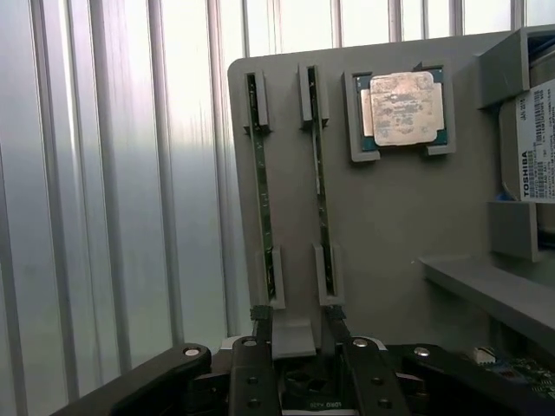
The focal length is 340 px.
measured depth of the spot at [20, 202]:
23.9cm.
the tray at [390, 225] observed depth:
22.2cm.
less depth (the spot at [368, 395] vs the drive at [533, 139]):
The spot at [368, 395].
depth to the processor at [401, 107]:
20.5cm.
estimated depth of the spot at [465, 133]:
21.8cm.
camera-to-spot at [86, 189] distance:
23.8cm.
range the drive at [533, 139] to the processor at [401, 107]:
7.2cm.
